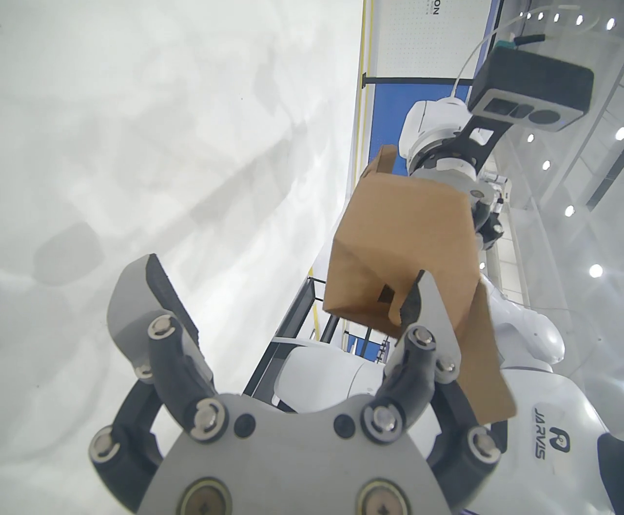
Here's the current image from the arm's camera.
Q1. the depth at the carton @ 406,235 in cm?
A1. 13.5 cm

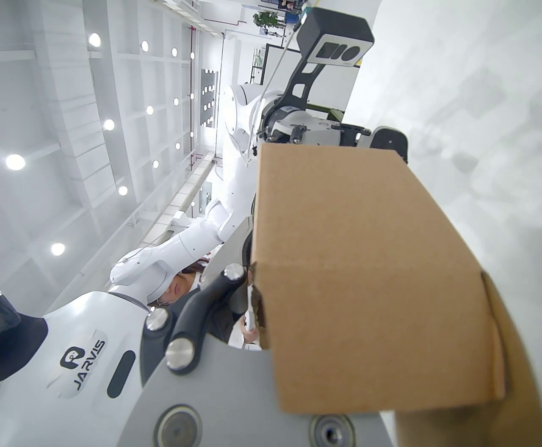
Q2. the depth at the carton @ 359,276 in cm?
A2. 6.0 cm

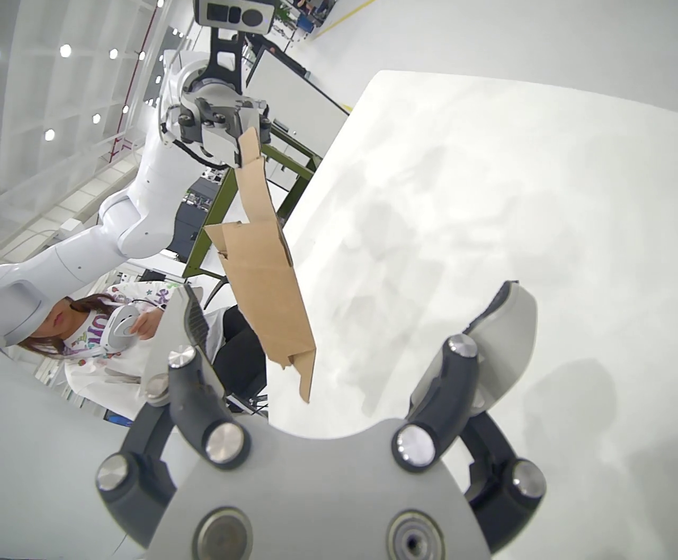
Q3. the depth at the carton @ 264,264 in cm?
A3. 20.6 cm

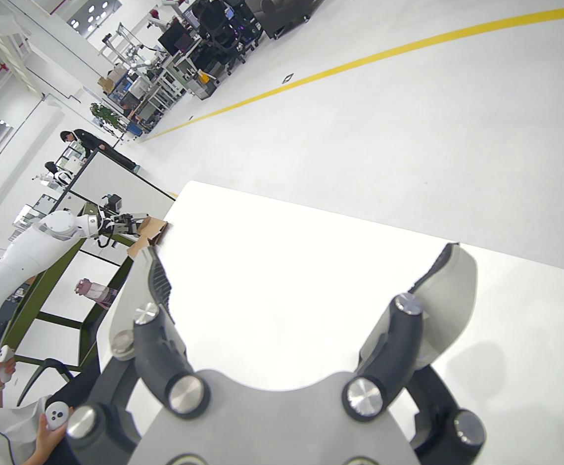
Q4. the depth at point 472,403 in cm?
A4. 17.0 cm

